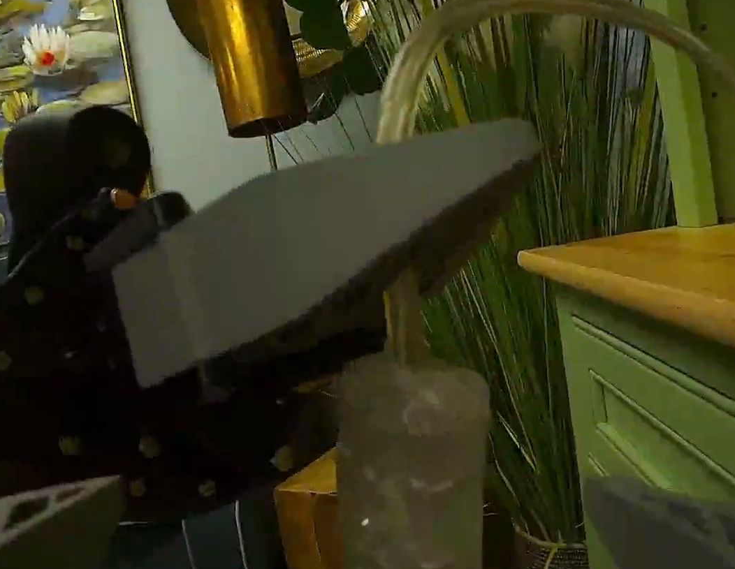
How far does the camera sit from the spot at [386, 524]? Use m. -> 0.12
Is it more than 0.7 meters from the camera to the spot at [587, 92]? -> Yes
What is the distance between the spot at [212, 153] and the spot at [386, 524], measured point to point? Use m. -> 2.19
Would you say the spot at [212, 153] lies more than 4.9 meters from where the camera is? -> No
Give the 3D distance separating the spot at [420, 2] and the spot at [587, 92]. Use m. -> 0.30
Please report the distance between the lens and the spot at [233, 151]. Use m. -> 2.19
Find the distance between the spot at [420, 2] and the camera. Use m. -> 1.07
